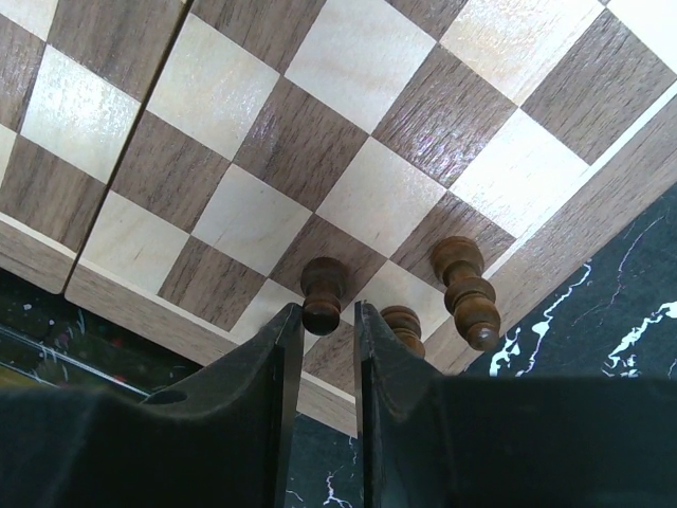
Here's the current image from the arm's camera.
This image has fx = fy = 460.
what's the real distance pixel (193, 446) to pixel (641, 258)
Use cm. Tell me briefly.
approx 18.6 cm
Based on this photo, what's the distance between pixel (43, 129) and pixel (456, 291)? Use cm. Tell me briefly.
Estimated: 13.2 cm.
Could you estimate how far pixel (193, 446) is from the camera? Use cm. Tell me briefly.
5.1 cm from the camera.
